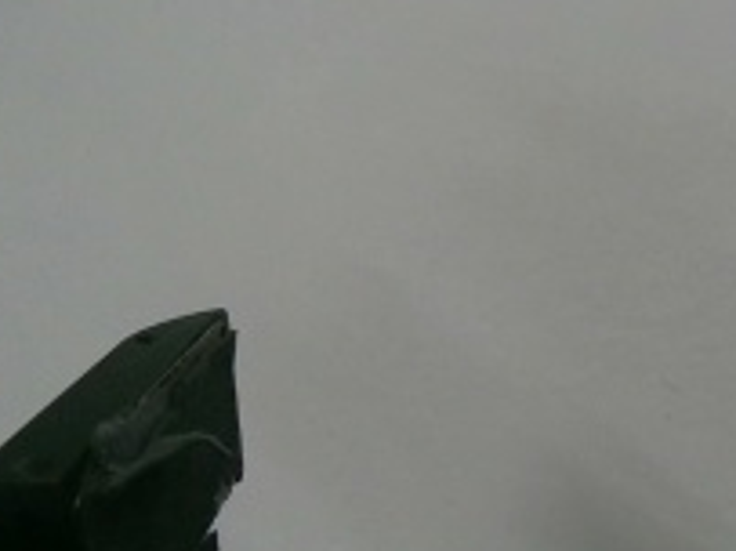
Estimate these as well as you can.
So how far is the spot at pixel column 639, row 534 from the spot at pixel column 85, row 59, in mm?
Roughly 200 mm.
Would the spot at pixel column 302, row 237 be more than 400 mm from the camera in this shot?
No
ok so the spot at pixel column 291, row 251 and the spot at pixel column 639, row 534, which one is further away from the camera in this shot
Farther: the spot at pixel column 291, row 251
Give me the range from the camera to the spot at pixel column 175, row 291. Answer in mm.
Approximately 197 mm.
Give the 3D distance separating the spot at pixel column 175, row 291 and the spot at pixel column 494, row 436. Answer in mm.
85 mm or so.
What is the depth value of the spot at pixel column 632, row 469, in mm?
Roughly 154 mm from the viewpoint.
